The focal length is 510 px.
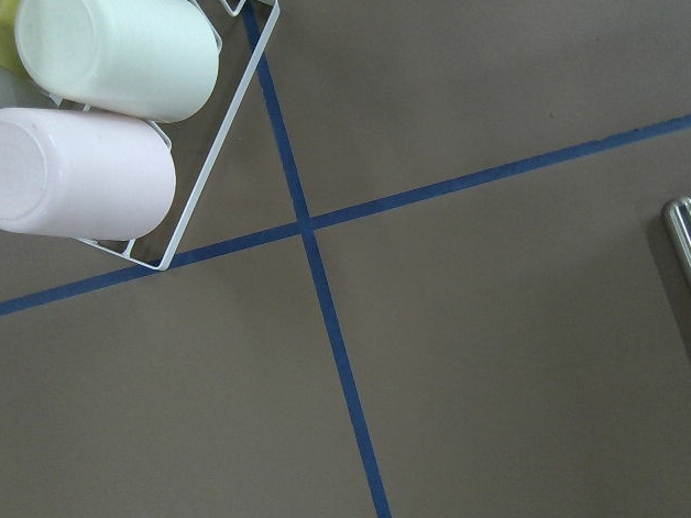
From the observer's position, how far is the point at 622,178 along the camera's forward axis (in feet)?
1.284

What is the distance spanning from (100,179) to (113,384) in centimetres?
19.4

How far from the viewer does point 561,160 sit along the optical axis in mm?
393

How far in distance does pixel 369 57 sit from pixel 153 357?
28.4cm

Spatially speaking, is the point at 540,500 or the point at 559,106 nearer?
the point at 540,500

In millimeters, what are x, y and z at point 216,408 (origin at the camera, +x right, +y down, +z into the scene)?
(-96, 111, 380)

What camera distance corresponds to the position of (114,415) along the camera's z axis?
381 mm

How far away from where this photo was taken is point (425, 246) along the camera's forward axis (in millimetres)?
389

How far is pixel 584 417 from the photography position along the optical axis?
1.231ft

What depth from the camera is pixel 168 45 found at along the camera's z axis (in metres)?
0.271

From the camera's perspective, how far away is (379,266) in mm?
388

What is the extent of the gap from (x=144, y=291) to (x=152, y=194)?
12.7cm

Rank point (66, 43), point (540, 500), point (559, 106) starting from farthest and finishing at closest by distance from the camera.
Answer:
point (559, 106) > point (540, 500) > point (66, 43)

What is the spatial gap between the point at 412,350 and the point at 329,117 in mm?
190

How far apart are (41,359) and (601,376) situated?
0.419 meters

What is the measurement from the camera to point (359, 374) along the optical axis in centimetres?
38.1

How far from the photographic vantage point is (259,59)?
0.404 m

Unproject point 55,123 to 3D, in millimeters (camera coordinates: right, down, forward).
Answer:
(-134, -62, 237)

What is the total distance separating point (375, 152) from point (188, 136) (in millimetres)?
145

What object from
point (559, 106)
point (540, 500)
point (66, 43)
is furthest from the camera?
point (559, 106)

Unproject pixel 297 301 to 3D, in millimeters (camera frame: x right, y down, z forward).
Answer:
(-36, 32, 387)

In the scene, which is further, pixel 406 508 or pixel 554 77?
pixel 554 77

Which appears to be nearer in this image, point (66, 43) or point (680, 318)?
point (66, 43)
